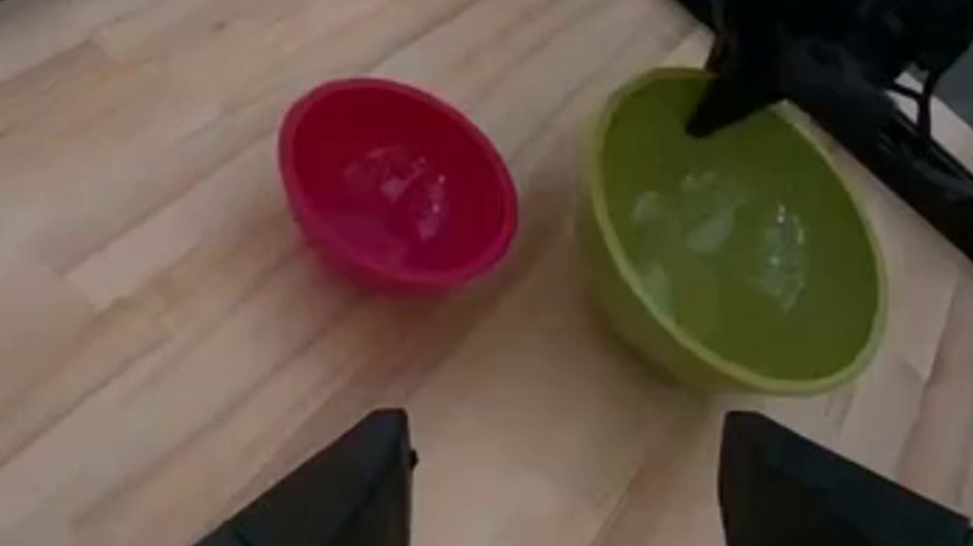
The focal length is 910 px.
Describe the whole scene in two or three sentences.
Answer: Two bowls, a pinkish-red one and a larger green one, sit on a light wood surface. A black object at the upper right reaches over the rim of the green bowl. Two dark gripper fingers show at the bottom edge of the view.
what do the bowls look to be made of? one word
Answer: Plastic
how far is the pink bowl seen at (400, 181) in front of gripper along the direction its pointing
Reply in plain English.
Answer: 37.0 cm ahead.
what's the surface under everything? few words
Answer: Light wood with plank pattern
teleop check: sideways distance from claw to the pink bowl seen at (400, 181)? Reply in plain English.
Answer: It comes to 6.4 cm left.
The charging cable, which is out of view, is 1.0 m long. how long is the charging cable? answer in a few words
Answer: 1.0 m
